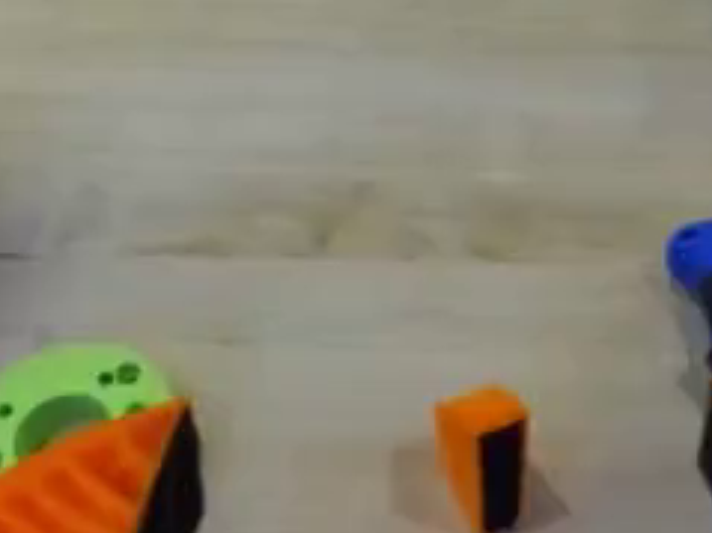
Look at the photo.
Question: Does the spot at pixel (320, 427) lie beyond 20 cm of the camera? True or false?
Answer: true

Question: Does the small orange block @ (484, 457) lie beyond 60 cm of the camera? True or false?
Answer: false

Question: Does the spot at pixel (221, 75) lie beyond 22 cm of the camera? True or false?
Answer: true

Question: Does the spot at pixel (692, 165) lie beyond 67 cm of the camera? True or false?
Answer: false

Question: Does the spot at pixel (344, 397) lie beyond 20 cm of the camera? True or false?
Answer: true

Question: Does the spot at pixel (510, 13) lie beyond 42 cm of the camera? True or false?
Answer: true

